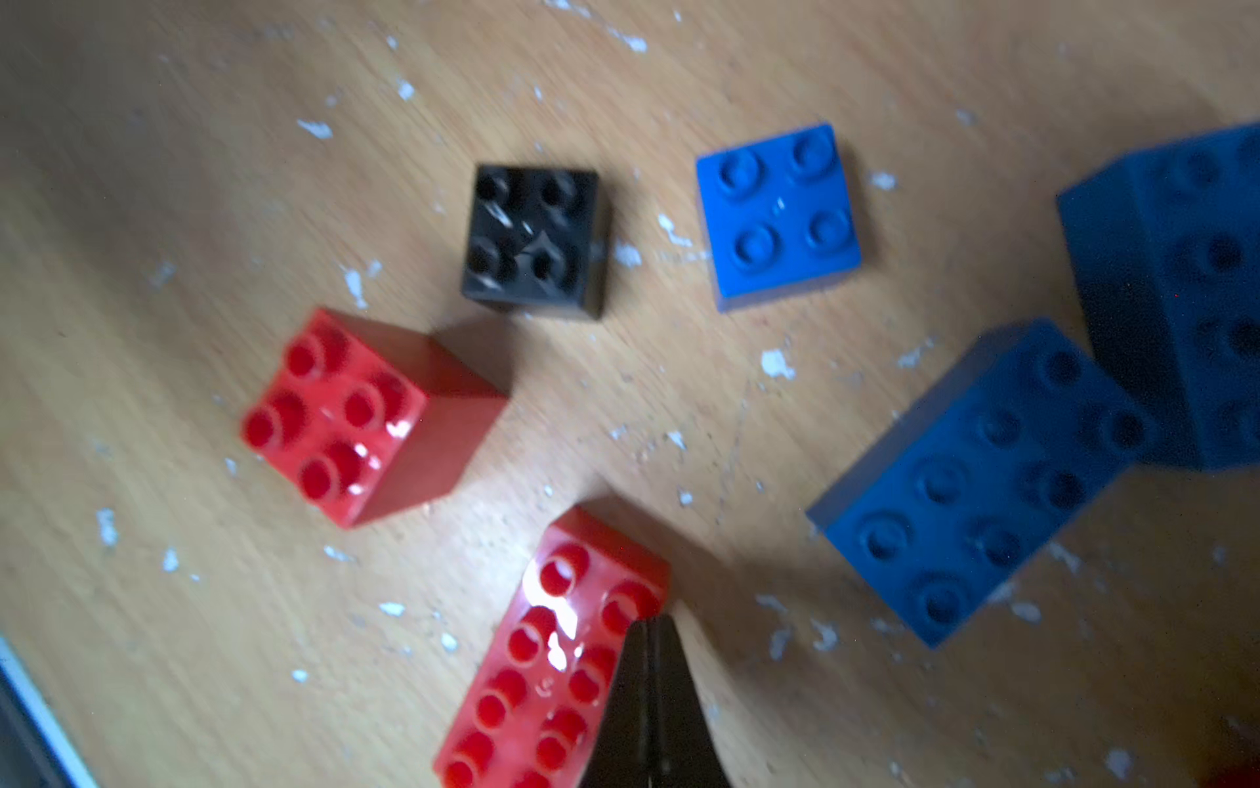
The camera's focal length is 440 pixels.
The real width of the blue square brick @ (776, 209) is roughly 3 centimeters.
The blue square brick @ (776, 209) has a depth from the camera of 10 centimeters.
